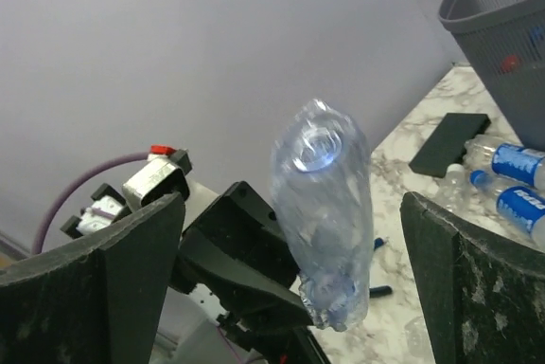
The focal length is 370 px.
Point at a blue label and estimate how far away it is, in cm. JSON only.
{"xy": [520, 205], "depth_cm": 50.9}
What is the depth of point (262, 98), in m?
0.855
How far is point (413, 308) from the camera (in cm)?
57.0
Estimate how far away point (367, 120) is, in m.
0.978
